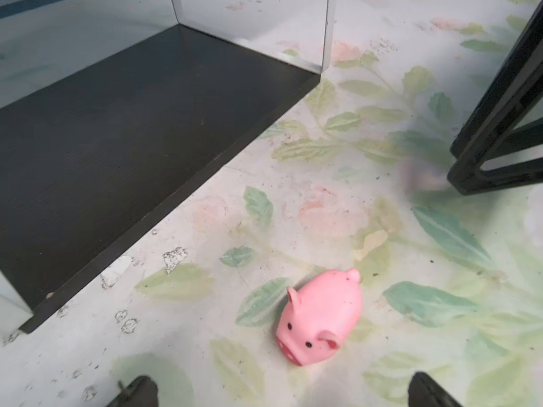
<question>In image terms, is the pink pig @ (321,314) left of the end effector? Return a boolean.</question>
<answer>False</answer>
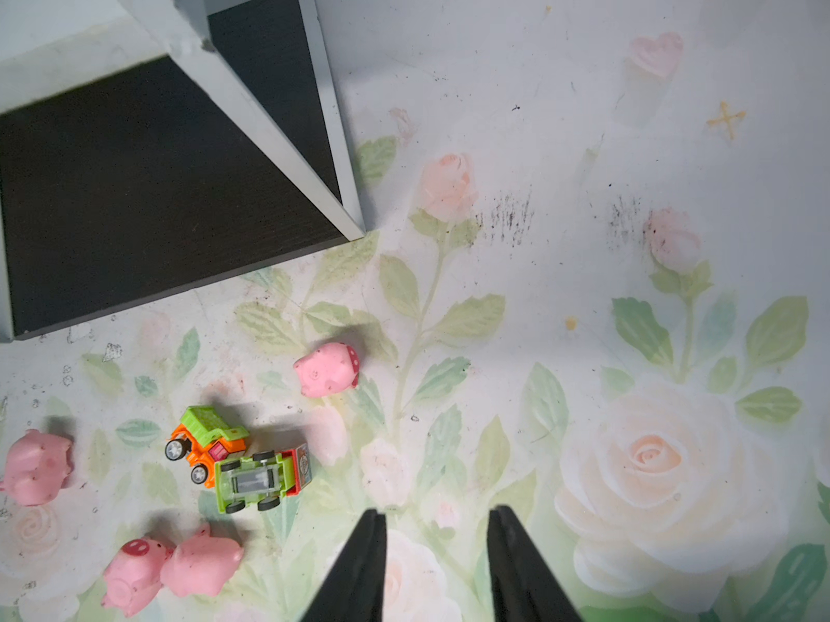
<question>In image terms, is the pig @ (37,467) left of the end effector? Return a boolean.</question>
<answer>True</answer>
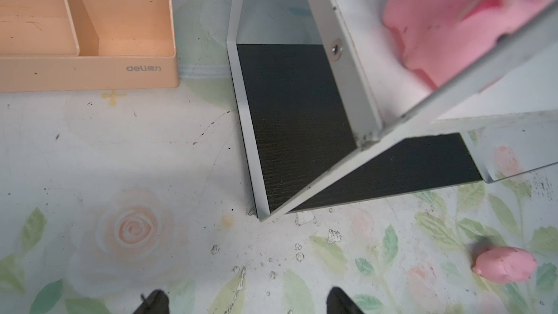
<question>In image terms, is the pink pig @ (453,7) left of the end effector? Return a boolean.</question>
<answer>False</answer>
